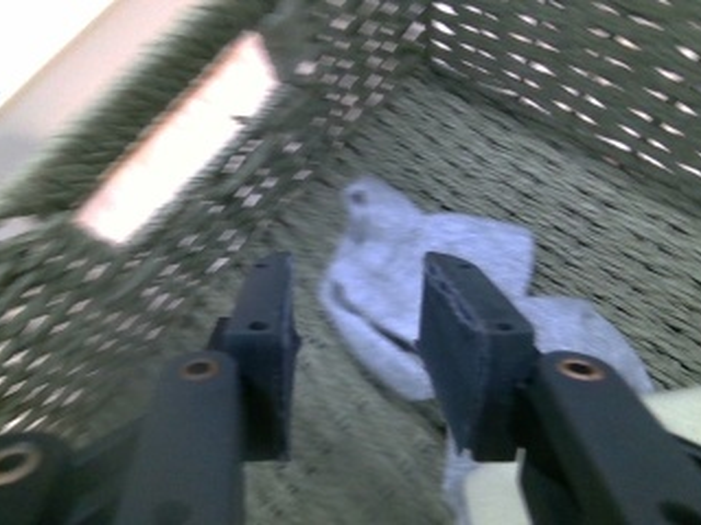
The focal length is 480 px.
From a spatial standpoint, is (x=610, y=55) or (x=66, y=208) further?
(x=610, y=55)

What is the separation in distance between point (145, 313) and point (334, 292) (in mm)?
77

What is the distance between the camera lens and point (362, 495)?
0.589ft

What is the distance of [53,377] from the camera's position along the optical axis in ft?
0.540

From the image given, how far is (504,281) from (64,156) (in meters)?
0.151

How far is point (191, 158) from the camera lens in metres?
0.156

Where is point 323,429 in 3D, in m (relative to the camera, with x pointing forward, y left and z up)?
(0.189, 0.011, -0.067)

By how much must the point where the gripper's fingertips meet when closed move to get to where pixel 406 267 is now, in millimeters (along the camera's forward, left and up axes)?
(74, -21, 4)

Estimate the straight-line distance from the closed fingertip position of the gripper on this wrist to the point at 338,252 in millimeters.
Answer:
87

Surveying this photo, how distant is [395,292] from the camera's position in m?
0.187

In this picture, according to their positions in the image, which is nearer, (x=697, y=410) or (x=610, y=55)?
(x=697, y=410)

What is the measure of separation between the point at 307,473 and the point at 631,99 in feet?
0.620

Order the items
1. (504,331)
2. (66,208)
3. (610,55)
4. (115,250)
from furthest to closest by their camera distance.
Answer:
(610,55) > (115,250) > (66,208) > (504,331)

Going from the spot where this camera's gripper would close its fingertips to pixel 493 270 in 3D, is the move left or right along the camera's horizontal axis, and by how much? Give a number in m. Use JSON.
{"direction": "right", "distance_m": 0.053}

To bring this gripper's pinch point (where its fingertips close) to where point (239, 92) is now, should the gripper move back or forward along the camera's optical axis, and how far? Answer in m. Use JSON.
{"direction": "forward", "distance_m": 0.042}

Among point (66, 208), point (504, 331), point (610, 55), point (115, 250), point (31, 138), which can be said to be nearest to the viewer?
point (504, 331)

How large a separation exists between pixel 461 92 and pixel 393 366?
0.136m

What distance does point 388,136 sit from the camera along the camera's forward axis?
23.2 cm

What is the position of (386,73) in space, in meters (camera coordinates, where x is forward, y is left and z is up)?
(0.221, -0.016, 0.088)

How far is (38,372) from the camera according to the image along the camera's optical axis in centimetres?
15.7

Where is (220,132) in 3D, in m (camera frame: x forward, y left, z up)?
(0.159, 0.045, 0.044)

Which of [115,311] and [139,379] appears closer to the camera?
[115,311]

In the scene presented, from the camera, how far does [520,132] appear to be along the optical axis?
0.728 ft

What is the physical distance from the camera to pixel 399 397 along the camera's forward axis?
189 millimetres

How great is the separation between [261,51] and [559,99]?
5.16 inches

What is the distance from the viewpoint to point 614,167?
0.210m

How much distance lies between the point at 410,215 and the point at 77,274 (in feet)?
0.395
